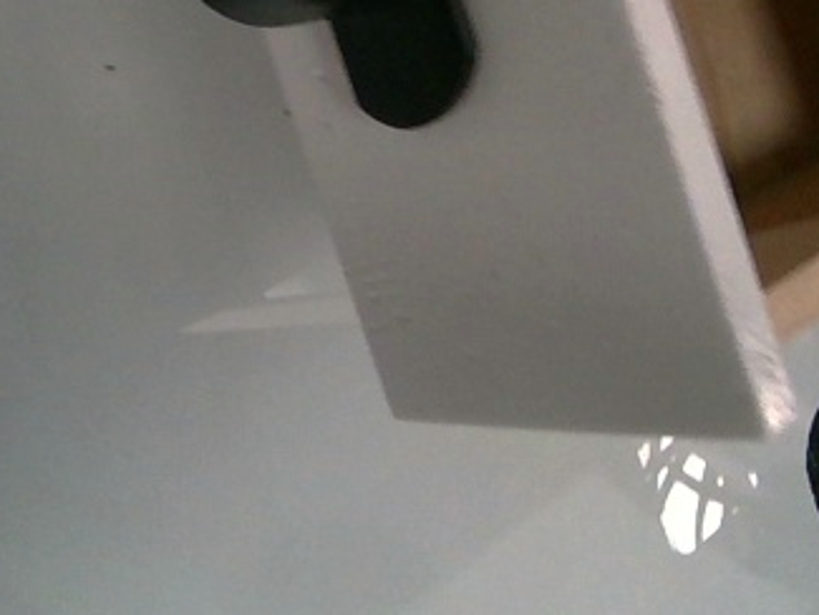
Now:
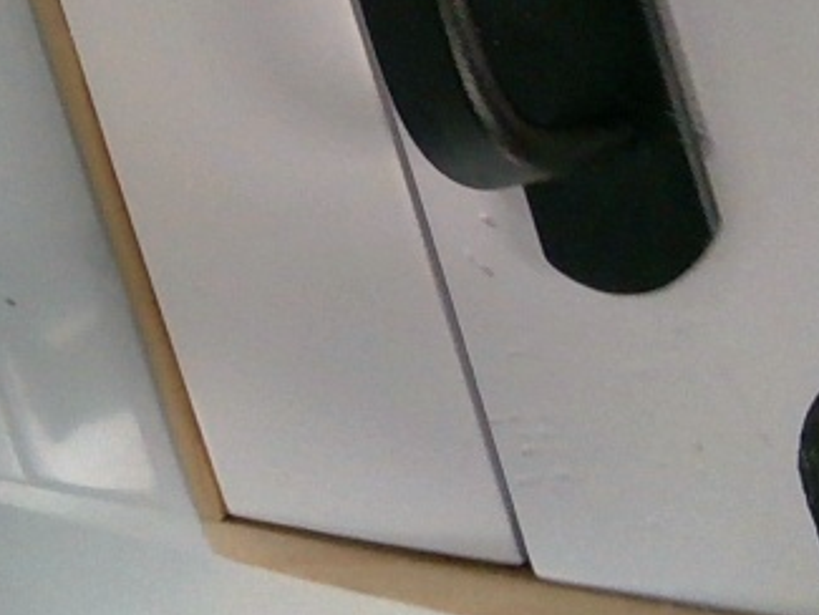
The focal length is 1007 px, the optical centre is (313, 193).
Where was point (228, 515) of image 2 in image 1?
hidden
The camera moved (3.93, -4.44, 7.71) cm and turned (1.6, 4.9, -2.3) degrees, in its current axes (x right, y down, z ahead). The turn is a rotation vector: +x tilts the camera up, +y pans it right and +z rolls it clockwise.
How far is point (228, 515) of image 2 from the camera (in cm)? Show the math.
In image 1: hidden, so can't triangulate
Depth by eye ≈ 26.1 cm
